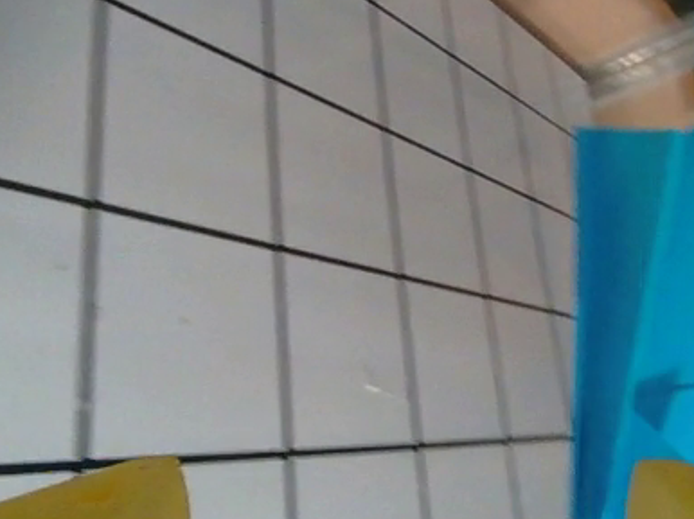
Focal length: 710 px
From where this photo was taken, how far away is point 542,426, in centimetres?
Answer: 51.9 cm
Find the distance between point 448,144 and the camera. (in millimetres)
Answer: 522 mm
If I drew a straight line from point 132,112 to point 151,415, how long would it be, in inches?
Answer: 5.2 in
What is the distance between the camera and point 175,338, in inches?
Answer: 11.9 in
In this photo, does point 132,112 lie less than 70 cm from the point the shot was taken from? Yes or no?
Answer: Yes
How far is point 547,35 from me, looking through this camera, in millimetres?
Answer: 758 mm
